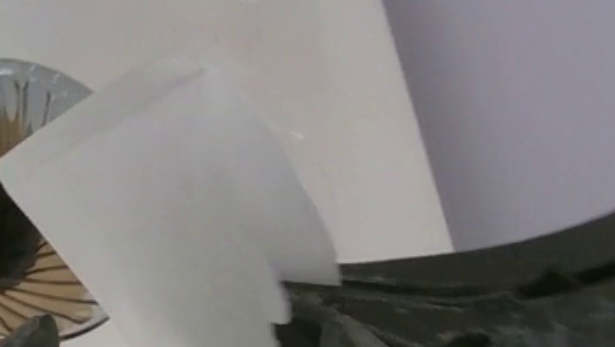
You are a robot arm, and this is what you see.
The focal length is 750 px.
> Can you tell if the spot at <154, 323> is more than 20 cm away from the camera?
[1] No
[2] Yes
1
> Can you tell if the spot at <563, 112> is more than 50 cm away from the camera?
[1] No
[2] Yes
2
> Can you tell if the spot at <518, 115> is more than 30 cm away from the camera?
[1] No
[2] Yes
2
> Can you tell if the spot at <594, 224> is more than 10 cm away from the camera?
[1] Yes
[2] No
1
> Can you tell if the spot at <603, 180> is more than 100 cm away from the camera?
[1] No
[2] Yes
1
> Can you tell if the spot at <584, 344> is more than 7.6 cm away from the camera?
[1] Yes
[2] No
1
